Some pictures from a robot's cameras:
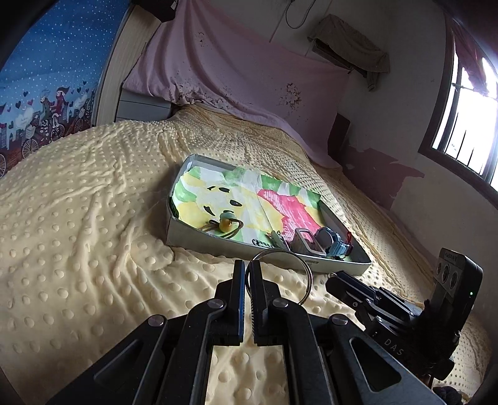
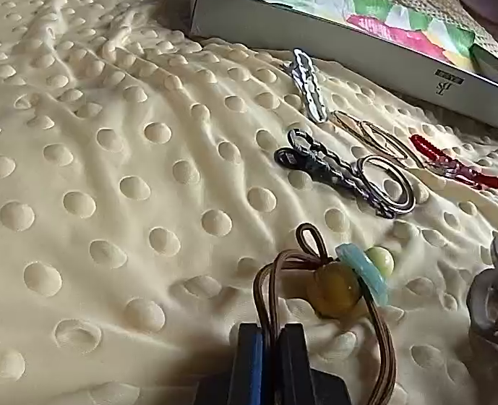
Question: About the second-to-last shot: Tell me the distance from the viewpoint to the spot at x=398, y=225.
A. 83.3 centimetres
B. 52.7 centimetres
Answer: A

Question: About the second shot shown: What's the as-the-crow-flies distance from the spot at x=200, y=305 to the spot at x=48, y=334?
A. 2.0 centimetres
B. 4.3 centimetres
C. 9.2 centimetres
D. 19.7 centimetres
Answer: B

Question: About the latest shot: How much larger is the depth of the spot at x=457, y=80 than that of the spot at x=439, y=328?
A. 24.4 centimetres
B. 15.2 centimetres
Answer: B

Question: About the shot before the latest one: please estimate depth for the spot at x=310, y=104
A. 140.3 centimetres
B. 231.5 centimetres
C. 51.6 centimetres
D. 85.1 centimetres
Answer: A

